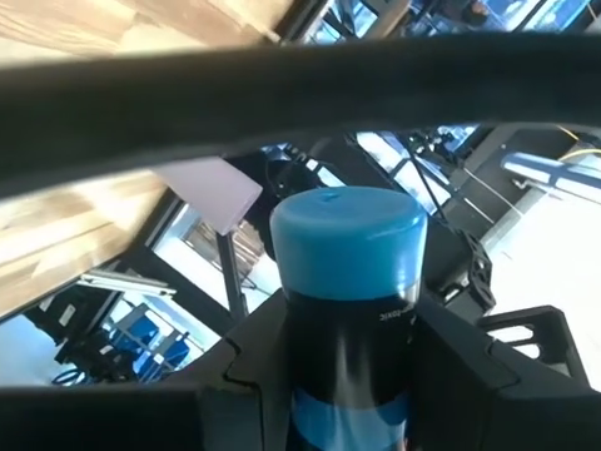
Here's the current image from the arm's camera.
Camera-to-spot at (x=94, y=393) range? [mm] 35 mm.
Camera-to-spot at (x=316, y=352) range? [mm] 79 mm.
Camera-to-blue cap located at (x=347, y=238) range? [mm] 71 mm.
